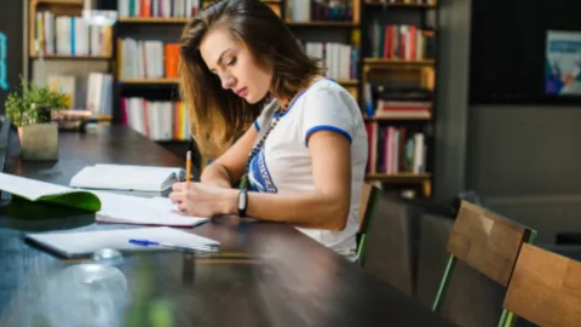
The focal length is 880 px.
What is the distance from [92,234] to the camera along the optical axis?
1.68m

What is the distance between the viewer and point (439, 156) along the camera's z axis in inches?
251

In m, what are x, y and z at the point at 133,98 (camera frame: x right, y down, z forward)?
(-1.00, -0.41, 5.63)

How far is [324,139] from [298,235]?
1.05 ft

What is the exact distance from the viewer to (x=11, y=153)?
311 cm

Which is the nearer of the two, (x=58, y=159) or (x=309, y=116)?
(x=309, y=116)

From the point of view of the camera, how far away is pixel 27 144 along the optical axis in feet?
9.53

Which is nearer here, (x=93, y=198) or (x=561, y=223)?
(x=93, y=198)

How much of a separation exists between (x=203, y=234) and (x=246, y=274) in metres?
0.37

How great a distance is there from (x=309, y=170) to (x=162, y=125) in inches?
141

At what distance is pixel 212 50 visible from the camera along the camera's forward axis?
230 centimetres

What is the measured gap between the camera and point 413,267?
383cm

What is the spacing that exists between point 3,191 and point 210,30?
2.19 ft

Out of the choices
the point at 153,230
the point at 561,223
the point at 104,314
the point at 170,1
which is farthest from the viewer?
the point at 561,223

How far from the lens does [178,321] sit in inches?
45.2

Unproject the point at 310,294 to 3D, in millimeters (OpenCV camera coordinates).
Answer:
(30, 195, 1314)

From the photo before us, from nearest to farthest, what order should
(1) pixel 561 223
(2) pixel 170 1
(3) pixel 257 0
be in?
(3) pixel 257 0
(2) pixel 170 1
(1) pixel 561 223

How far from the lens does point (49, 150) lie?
2930 millimetres

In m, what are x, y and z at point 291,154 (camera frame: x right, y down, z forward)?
(0.00, -0.02, 2.21)

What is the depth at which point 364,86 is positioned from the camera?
595cm

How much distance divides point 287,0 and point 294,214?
13.0 feet

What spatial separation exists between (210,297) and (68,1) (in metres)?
4.58

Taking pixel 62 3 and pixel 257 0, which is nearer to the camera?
pixel 257 0
